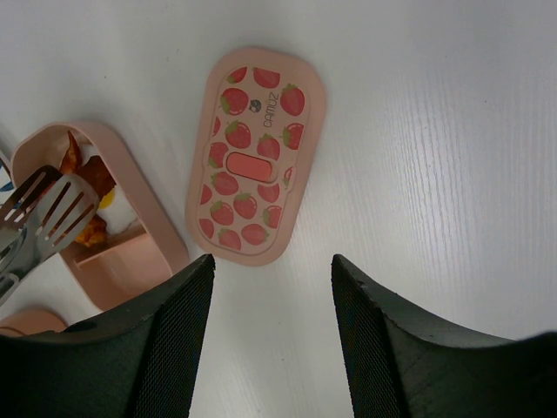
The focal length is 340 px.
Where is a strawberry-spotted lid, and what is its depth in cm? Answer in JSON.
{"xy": [264, 104], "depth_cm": 28.0}
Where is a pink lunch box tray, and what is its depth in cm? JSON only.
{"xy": [144, 256], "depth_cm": 35.1}
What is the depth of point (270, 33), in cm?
27.0
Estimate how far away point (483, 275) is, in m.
0.296
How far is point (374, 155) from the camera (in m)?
0.283
